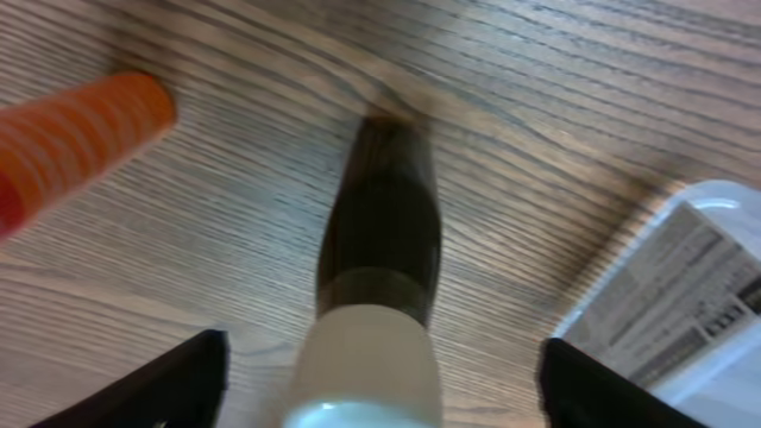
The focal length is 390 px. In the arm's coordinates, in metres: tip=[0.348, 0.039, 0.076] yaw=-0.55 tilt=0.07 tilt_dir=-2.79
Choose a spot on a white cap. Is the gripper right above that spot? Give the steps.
White cap: pixel (366, 362)
Where the gripper would land: (389, 199)
Error right in the image ~ -0.001 m
Error up in the image ~ 0.023 m (measured parallel to the ground, though from here the point appears below the landing spot)
Image right, in the arm's axes = (cos(yaw), sin(yaw)) = (cos(-0.55), sin(-0.55)) = (0.853, -0.523)
Image up, in the arm's axes = (-sin(yaw), cos(yaw)) = (0.523, 0.853)
Move = error right * image right + error up * image up = -0.001 * (0.853, -0.523) + 0.023 * (0.523, 0.853) = (0.011, 0.020) m
Target = tip + move = (0.348, 0.039) + (0.011, 0.020) = (0.359, 0.059) m
Length of the move = sqrt(0.011**2 + 0.020**2) = 0.023 m
Lined up (within 0.02 m)? 0.023 >= 0.02, so no
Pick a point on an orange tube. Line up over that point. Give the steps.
Orange tube: pixel (77, 136)
Where the gripper would land: (389, 199)
Error right in the image ~ -0.088 m
Error up in the image ~ 0.042 m
Image right, in the arm's axes = (cos(yaw), sin(yaw)) = (cos(-0.55), sin(-0.55)) = (0.853, -0.523)
Image up, in the arm's axes = (-sin(yaw), cos(yaw)) = (0.523, 0.853)
Move = error right * image right + error up * image up = -0.088 * (0.853, -0.523) + 0.042 * (0.523, 0.853) = (-0.053, 0.082) m
Target = tip + move = (0.348, 0.039) + (-0.053, 0.082) = (0.295, 0.121) m
Length of the move = sqrt((-0.053)**2 + 0.082**2) = 0.098 m
Lined up before the move (within 0.02 m)? 0.098 >= 0.02, so no
